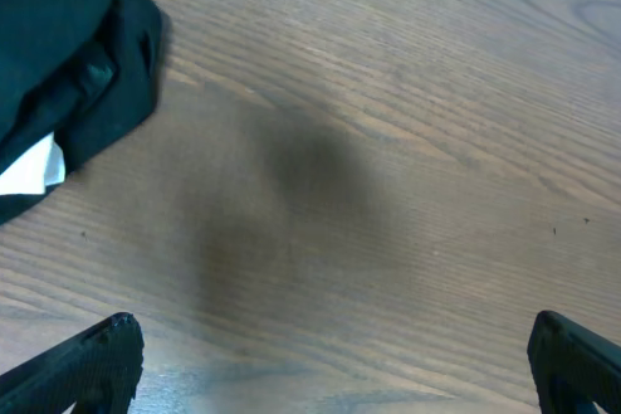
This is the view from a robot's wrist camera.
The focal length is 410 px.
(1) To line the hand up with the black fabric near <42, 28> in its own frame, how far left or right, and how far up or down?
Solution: 14.9 cm to the left; 5.5 cm up
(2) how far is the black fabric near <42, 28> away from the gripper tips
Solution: 22.1 cm
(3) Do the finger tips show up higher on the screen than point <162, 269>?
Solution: no
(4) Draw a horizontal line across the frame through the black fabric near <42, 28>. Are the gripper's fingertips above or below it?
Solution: below
